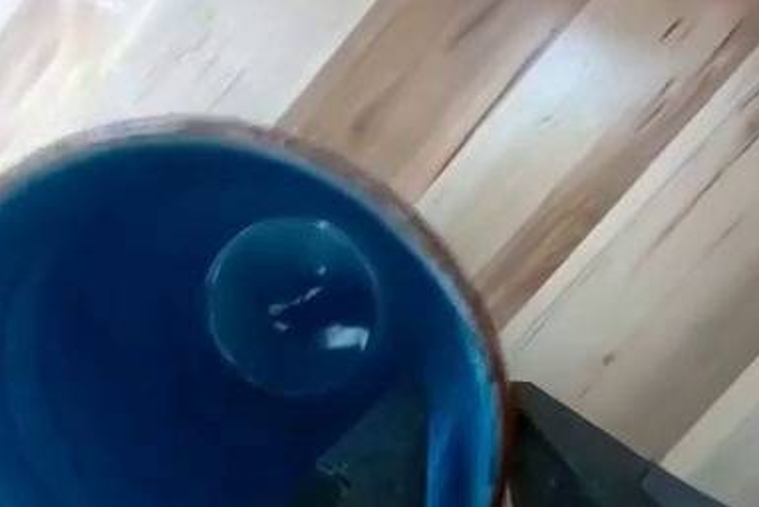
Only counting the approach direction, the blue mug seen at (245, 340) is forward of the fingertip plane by 6.3 centimeters.
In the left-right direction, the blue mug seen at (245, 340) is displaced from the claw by 5.6 centimeters left.
